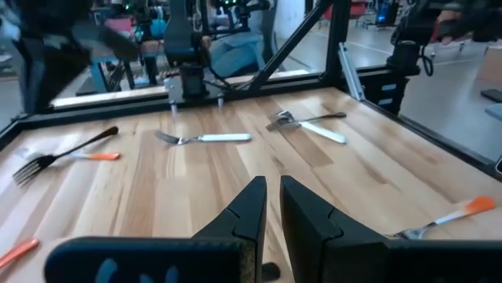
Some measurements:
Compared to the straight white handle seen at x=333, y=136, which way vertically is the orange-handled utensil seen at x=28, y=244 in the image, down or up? Down.
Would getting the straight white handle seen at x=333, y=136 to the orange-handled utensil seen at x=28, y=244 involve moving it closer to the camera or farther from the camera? Closer.
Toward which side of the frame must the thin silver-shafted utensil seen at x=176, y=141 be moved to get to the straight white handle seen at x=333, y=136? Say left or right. Right.
